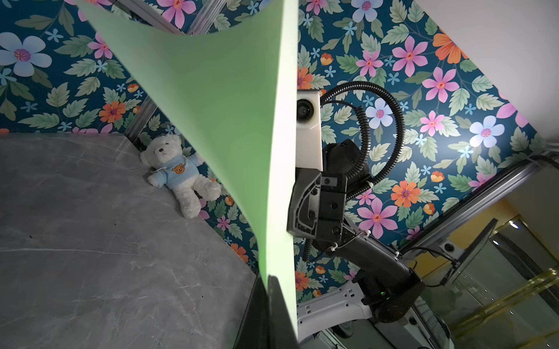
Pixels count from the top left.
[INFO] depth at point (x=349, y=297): 0.440 meters
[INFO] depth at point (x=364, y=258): 0.363 meters
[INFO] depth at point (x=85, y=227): 0.444 meters
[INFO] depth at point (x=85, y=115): 0.599 meters
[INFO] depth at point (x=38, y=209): 0.402 meters
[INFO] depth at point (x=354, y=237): 0.346 meters
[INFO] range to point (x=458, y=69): 0.570 meters
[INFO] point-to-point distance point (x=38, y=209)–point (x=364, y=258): 0.660 meters
